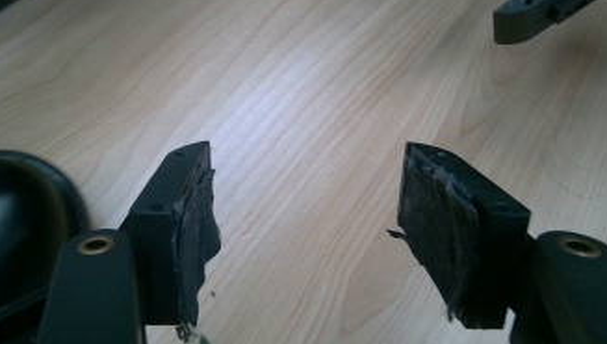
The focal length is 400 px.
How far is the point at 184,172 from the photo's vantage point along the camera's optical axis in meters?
0.085

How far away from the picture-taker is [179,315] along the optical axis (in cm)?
7.5

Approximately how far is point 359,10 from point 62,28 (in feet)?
0.552

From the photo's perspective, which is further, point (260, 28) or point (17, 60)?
point (260, 28)

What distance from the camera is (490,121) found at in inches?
9.39

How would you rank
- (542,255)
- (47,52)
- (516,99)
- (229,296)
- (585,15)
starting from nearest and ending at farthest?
(542,255), (229,296), (47,52), (516,99), (585,15)

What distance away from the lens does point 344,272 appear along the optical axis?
0.183m

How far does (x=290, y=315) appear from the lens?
0.170m

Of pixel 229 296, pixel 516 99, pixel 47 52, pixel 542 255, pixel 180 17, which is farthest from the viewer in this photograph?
pixel 516 99

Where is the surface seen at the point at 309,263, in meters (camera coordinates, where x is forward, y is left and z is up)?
(0.180, -0.002, -0.040)

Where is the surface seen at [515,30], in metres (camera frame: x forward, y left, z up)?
(0.168, -0.084, 0.057)

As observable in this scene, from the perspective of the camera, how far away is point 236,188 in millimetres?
185

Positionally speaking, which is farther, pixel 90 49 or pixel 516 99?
pixel 516 99

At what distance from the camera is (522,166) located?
9.10 inches

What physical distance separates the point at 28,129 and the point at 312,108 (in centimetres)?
13.6

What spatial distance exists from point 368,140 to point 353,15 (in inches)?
3.33

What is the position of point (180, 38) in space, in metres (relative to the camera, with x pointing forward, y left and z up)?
(0.210, 0.066, 0.072)

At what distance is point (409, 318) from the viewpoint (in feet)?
0.598

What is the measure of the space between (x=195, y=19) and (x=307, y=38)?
0.208ft

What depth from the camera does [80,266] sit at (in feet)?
0.204

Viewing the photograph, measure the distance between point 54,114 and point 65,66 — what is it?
0.091 ft

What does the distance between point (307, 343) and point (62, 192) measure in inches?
4.66

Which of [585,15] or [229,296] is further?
[585,15]
